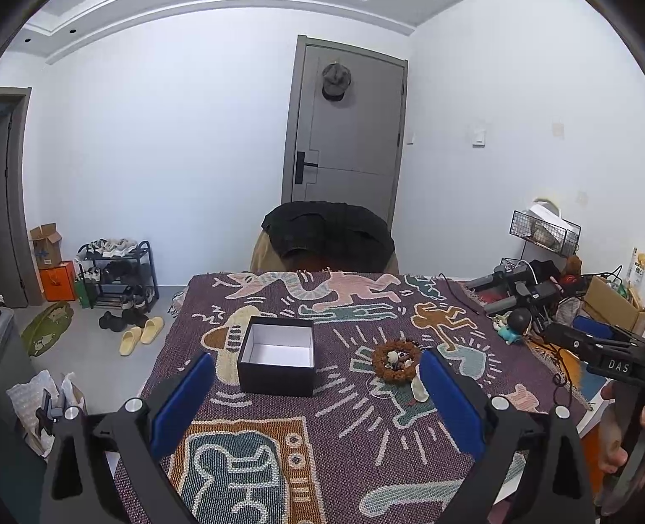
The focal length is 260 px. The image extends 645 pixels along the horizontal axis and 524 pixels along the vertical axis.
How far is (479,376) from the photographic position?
0.38 m

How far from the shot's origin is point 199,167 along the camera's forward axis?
1586 mm

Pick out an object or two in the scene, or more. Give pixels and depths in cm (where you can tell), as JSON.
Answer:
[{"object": "brown bead bracelet", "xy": [395, 360]}, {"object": "shoe rack", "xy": [118, 272], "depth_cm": 148.4}]

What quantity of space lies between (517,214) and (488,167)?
410 millimetres

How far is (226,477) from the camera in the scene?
0.19 meters

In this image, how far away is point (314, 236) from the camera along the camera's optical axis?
2.828 feet

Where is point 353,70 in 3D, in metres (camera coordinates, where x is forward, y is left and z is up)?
(1.529, -0.237, 1.440)

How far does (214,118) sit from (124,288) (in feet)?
4.78

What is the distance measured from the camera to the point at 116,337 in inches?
50.23

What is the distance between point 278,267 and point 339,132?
1338 millimetres

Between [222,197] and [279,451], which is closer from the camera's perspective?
[279,451]

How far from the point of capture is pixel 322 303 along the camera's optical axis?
1.945ft

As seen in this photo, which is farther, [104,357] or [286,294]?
[104,357]

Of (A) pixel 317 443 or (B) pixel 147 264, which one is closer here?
(A) pixel 317 443

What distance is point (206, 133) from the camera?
1.51 metres

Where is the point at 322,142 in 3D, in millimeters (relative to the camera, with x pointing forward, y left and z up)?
(1718, -6, 865)

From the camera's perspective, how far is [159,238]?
1683mm

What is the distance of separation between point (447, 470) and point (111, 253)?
2.06m
